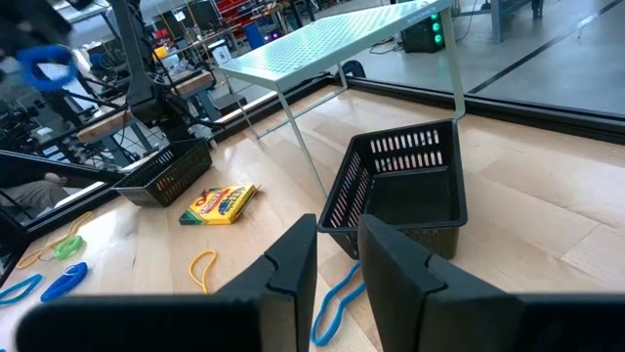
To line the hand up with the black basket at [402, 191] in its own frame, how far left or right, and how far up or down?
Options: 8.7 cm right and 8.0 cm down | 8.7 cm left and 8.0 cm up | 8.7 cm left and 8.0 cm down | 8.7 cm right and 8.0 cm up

8.7 cm right and 8.0 cm down

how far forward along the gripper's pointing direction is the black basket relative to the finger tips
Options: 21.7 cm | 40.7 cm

21.7 cm

